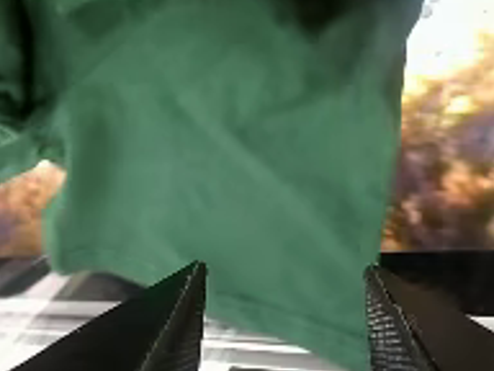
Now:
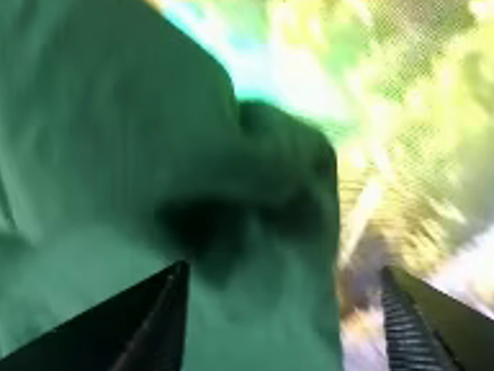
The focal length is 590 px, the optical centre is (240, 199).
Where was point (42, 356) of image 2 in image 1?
on the gripper
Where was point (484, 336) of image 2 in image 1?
on the gripper
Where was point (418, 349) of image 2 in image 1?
on the gripper
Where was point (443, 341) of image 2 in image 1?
on the gripper
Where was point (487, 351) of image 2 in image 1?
on the gripper
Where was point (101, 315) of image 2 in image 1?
on the gripper
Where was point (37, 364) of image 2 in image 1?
on the gripper
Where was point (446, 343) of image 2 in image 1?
on the gripper
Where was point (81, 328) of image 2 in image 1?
on the gripper
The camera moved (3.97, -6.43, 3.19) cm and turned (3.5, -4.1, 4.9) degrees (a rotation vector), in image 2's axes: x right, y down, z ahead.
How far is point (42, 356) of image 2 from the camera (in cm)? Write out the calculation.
Match in image 1: it moves with the camera, so can't triangulate
Depth ≈ 11.1 cm
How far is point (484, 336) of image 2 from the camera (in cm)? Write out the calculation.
Match in image 1: it moves with the camera, so can't triangulate
Depth ≈ 12.2 cm
